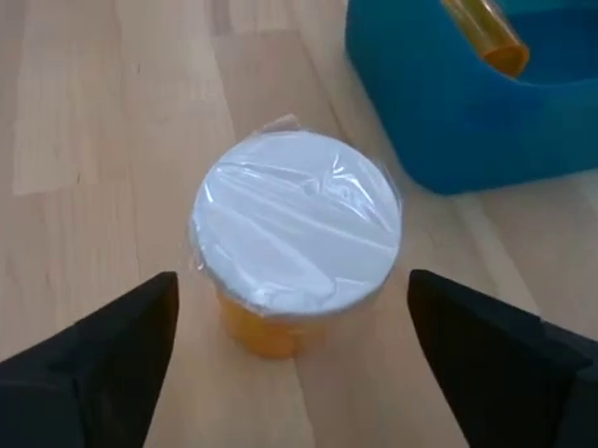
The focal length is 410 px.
What depth would a depth sensor at the camera report for the point at (87, 147)?
about 6.5 inches

Need the camera-distance difference: the point at (596, 233) minus the point at (437, 308).
about 3.2 inches

I'd like to know which is nearer the camera: the point at (64, 301) or the point at (578, 213).
the point at (64, 301)

Between the point at (87, 147) and the point at (64, 301), what's the distance?
about 2.7 inches

Looking at this photo, what's the depth of the point at (562, 41)?
about 9.5 inches

Tell me how far into the scene the point at (193, 116) sits, measured from the camera.
about 7.1 inches

Find the distance between the point at (193, 116) and the point at (596, 233).
about 7.1 inches

